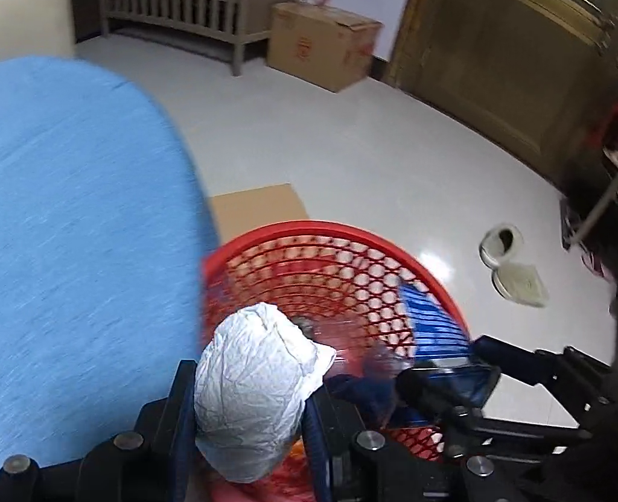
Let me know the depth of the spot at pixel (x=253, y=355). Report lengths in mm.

99 mm.

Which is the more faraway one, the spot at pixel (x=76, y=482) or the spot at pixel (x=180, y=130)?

The spot at pixel (x=180, y=130).

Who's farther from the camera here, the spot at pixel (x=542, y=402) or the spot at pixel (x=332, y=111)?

The spot at pixel (x=332, y=111).

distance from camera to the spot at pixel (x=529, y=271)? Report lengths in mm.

1207 mm.

